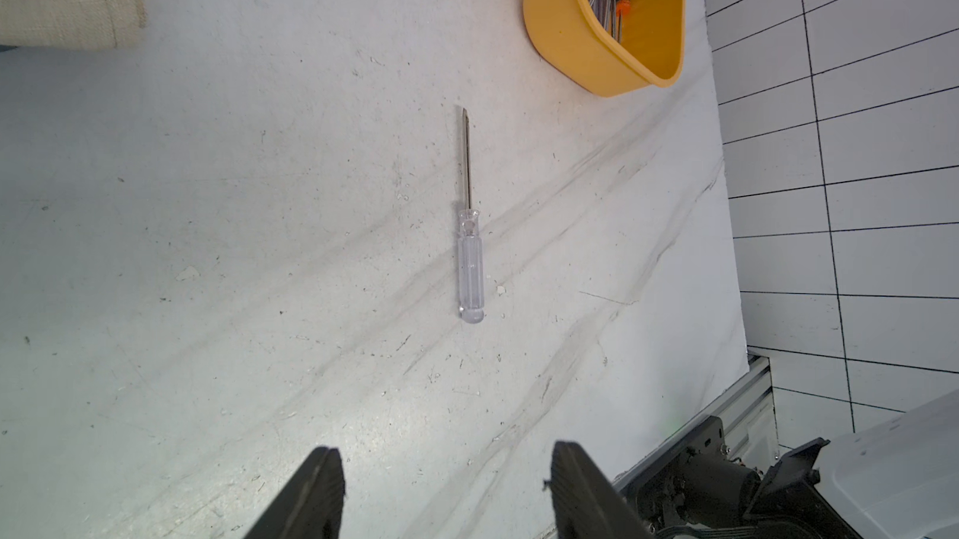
Before approaching the yellow-orange plastic storage box @ (x=612, y=67), the arm must first move 149 mm to the right and 53 mm up.
The image puts the yellow-orange plastic storage box @ (x=612, y=67) at a depth of 331 mm.
